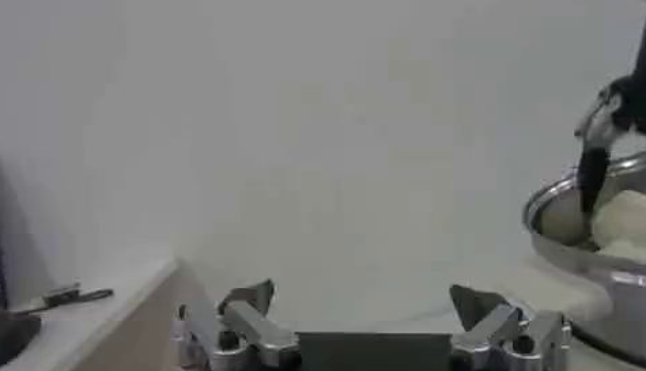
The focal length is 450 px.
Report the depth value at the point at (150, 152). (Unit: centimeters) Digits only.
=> 70.6
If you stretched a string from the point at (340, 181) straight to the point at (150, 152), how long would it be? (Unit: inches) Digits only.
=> 11.8
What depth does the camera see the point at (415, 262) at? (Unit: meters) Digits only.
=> 0.701
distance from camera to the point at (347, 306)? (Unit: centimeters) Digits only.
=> 72.7
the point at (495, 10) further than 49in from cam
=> No.
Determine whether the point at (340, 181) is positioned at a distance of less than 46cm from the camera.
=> No.
